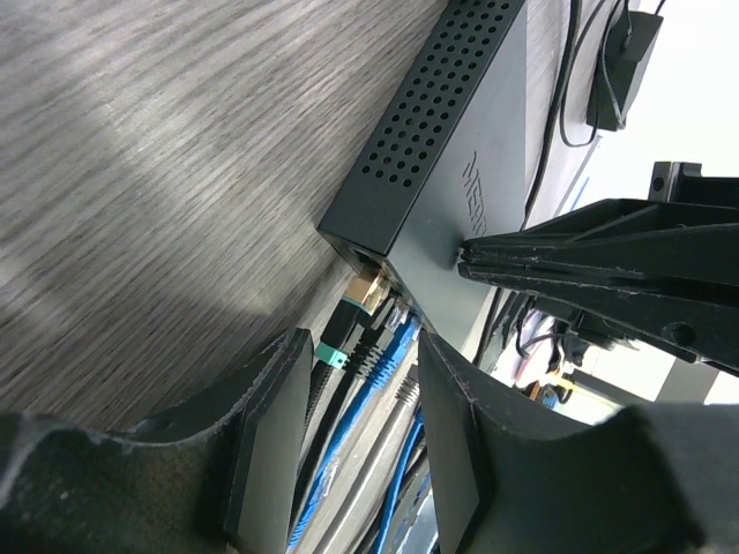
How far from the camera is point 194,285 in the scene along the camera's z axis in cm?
10.4

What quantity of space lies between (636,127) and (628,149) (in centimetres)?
4.2

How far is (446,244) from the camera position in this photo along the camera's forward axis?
6.76 inches

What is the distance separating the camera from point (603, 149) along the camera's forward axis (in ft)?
2.468

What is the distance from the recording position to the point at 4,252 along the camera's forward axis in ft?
0.224

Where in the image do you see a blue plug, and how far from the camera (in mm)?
[398,341], 196 mm

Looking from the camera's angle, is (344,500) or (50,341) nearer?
(50,341)

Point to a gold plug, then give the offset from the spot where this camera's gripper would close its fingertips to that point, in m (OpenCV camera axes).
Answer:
(367, 289), offset (0.002, -0.015, -0.001)

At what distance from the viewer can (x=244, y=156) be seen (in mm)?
102

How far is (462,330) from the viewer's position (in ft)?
0.819

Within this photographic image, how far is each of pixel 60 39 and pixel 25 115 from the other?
12mm

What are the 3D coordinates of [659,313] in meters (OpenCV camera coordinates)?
(0.099, 0.012, 0.154)

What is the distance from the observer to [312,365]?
5.78 inches

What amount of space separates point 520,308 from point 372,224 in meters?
0.513

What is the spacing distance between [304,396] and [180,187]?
7.6 cm

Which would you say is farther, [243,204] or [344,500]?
[344,500]

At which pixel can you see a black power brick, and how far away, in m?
[624, 69], 0.433 m

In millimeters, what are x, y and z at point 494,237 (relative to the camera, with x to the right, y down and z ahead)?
(52, -18, 189)

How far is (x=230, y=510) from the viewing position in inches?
2.64

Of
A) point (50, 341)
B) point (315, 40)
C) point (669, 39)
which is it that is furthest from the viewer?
point (669, 39)
